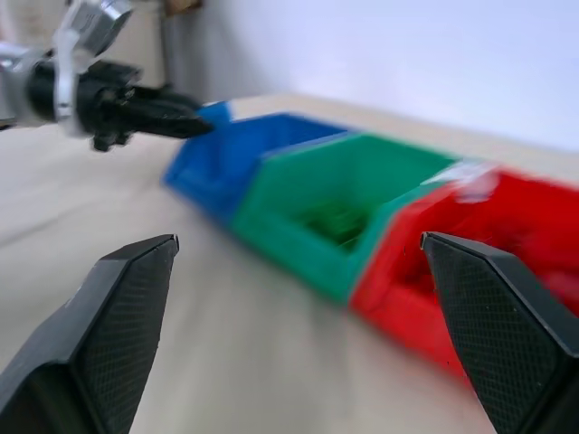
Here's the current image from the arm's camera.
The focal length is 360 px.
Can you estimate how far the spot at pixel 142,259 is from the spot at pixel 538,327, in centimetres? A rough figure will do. 8 cm
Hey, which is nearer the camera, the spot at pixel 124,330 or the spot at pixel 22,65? The spot at pixel 124,330
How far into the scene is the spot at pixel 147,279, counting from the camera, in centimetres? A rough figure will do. 8 cm
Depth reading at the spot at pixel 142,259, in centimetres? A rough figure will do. 8 cm
